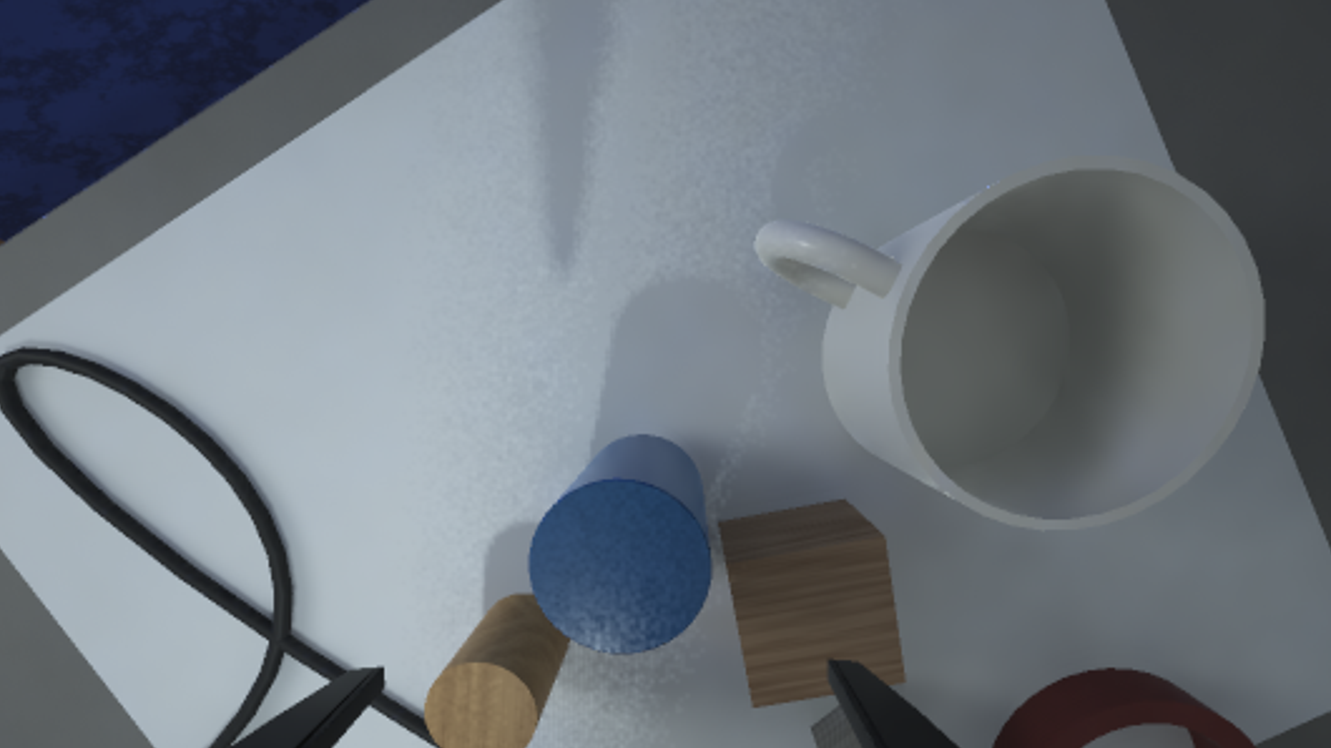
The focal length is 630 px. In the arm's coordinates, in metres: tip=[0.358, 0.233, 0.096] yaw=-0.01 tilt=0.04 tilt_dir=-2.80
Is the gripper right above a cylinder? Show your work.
Cylinder: at (626, 548)
Where the gripper would land: (627, 588)
Error right in the image ≈ 0.000 m
Error up in the image ≈ 0.011 m
Image right, in the arm's axes = (cos(yaw), sin(yaw)) = (cos(-0.01), sin(-0.01)) = (1.000, -0.010)
Image up, in the arm's axes = (-sin(yaw), cos(yaw)) = (0.010, 1.000)
Move = error right × image right + error up × image up = 0.000 × (1.000, -0.010) + 0.011 × (0.010, 1.000) = (0.000, 0.011) m
New position = tip + move = (0.358, 0.233) + (0.000, 0.011) = (0.358, 0.244) m
Distance to move = √(0.000² + 0.011²) = 0.011 m
Lined up (within 0.02 m)? 0.011 < 0.02, so yes
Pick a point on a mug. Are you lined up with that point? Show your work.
Mug: at (1040, 340)
Where the gripper would land: (627, 588)
Error right in the image ≈ 0.141 m
Error up in the image ≈ 0.062 m
Image right, in the arm's axes = (cos(yaw), sin(yaw)) = (cos(-0.01), sin(-0.01)) = (1.000, -0.010)
Image up, in the arm's axes = (-sin(yaw), cos(yaw)) = (0.010, 1.000)
Move = error right × image right + error up × image up = 0.141 × (1.000, -0.010) + 0.062 × (0.010, 1.000) = (0.142, 0.061) m
New position = tip + move = (0.358, 0.233) + (0.142, 0.061) = (0.500, 0.294) m
Distance to move = √(0.142² + 0.061²) = 0.155 m
Lined up (within 0.02 m)? 0.155 ≥ 0.02, so no
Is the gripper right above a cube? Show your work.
Cube: at (809, 598)
Where the gripper would land: (627, 588)
Error right in the image ≈ 0.053 m
Error up in the image ≈ -0.016 m
Image right, in the arm's axes = (cos(yaw), sin(yaw)) = (cos(-0.01), sin(-0.01)) = (1.000, -0.010)
Image up, in the arm's axes = (-sin(yaw), cos(yaw)) = (0.010, 1.000)
Move = error right × image right + error up × image up = 0.053 × (1.000, -0.010) + (-0.016) × (0.010, 1.000) = (0.053, -0.017) m
New position = tip + move = (0.358, 0.233) + (0.053, -0.017) = (0.411, 0.216) m
Distance to move = √(0.053² + (-0.017)²) = 0.056 m
Lined up (within 0.02 m)? 0.056 ≥ 0.02, so no
